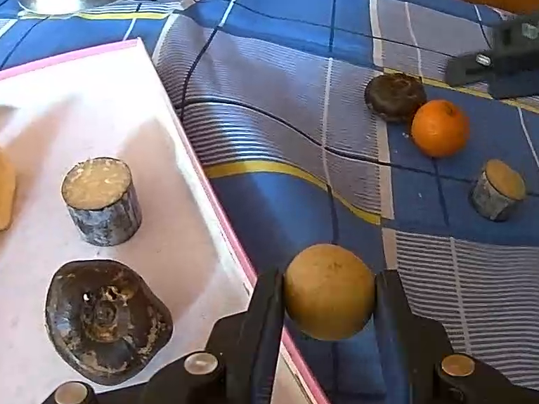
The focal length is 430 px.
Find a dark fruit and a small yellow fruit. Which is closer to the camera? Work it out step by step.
Dark fruit: pixel (105, 320), depth ≈ 13.6 cm
Small yellow fruit: pixel (327, 285), depth ≈ 10.8 cm
Comparison: 10.8 < 13.6
Answer: small yellow fruit
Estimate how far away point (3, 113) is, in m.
0.225
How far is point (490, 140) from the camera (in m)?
0.316
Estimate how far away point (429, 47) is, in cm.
39.1
